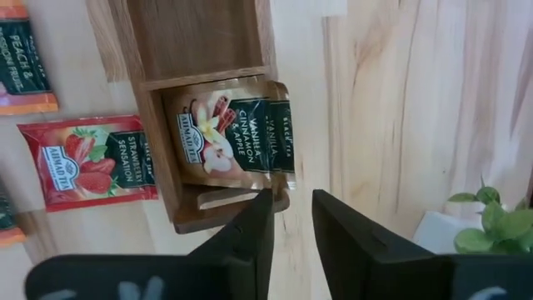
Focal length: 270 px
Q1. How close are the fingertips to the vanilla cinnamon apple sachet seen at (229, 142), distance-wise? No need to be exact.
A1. About 6 cm from the vanilla cinnamon apple sachet seen at (229, 142).

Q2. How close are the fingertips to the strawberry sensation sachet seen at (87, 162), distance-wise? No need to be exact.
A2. About 16 cm from the strawberry sensation sachet seen at (87, 162).

